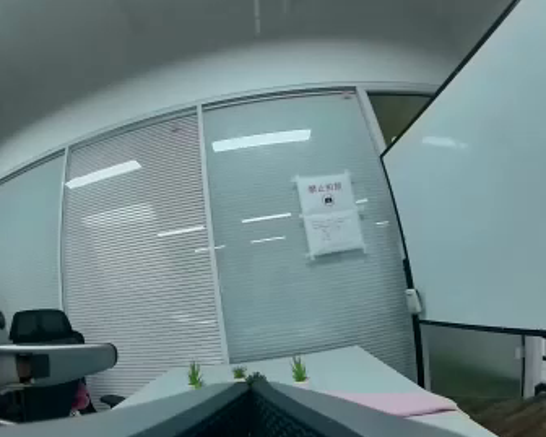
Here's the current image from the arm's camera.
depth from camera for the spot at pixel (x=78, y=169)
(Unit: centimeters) 152.1 cm
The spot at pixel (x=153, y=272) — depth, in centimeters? 129.1 cm
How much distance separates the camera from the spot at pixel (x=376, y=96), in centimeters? 171.9 cm
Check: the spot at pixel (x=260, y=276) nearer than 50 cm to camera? no
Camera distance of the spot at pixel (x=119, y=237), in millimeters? 1353 mm
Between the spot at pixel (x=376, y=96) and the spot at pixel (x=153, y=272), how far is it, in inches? 75.8 in
